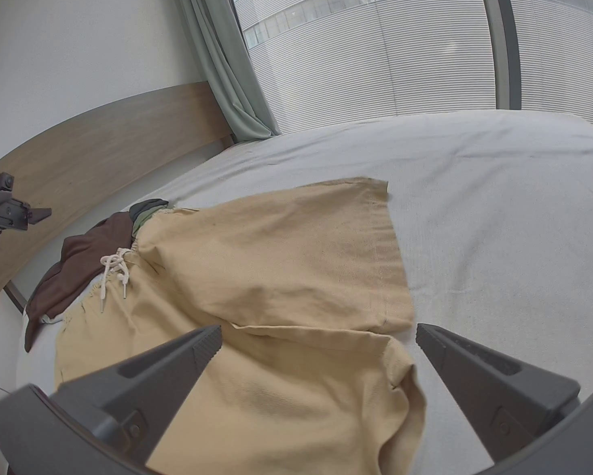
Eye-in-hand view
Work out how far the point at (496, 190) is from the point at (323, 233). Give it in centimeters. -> 23.4 centimeters
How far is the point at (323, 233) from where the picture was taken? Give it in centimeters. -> 22.6 centimeters
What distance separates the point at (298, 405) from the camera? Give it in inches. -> 4.1 inches
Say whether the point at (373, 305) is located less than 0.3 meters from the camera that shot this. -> yes
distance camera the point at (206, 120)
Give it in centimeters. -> 112.9 centimeters
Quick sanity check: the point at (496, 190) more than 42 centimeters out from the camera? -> no
